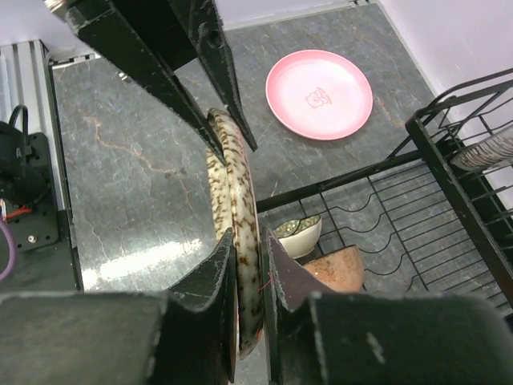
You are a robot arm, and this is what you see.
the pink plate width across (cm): 19.9
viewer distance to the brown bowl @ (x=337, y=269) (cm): 35.6
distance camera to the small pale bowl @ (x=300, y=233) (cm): 41.6
